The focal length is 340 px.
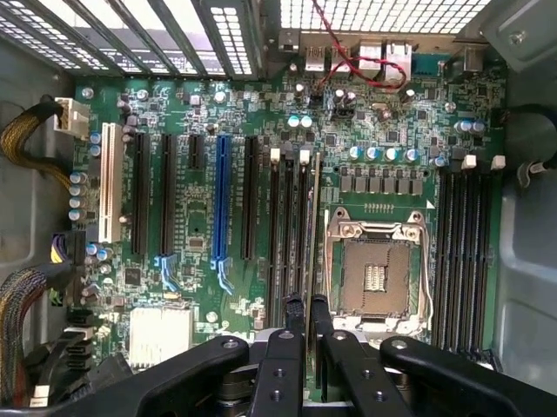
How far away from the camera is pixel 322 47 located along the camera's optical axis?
23.5cm

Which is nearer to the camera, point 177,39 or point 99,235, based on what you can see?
point 177,39

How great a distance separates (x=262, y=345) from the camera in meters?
0.112

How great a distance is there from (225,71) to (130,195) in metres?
0.116

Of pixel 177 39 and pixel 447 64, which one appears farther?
pixel 447 64

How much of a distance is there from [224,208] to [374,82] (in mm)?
139

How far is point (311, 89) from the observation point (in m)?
0.253

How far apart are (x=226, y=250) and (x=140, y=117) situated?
11.9 cm

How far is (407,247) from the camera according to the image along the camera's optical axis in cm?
25.3

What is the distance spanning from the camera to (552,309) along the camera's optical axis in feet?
0.670

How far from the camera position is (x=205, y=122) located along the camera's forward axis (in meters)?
0.256

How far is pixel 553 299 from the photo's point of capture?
0.667 feet

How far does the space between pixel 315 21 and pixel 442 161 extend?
13.0 cm

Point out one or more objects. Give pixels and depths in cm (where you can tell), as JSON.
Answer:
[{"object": "open silver processor socket", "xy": [376, 278], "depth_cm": 25.4}, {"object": "green motherboard", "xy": [197, 209], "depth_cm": 25.8}, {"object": "ram", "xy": [312, 225]}]

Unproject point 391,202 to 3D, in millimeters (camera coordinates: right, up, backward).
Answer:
(84, 7, -254)

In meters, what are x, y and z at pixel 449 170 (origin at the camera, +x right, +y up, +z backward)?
(0.120, 0.029, -0.238)

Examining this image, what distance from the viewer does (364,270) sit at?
0.833ft

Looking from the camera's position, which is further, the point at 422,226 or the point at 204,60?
the point at 422,226
